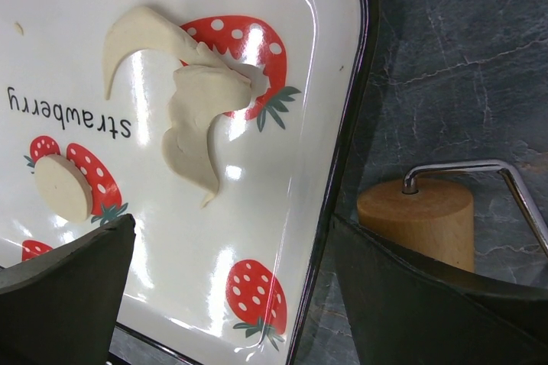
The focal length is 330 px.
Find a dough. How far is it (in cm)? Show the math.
Pixel: (63, 187)
Opposite edges: (38, 159), (88, 216)
Span in the image = √((88 - 38)² + (216 - 159)²) = 76 px
Real span ≈ 5.4 cm
Depth = focal length × real span / span in the image = 330 × 5.4 / 76 = 23.4 cm
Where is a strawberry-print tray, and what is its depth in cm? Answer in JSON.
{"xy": [11, 105], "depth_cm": 23.2}
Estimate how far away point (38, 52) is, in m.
0.202
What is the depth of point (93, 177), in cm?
22.5
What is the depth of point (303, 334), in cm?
20.6
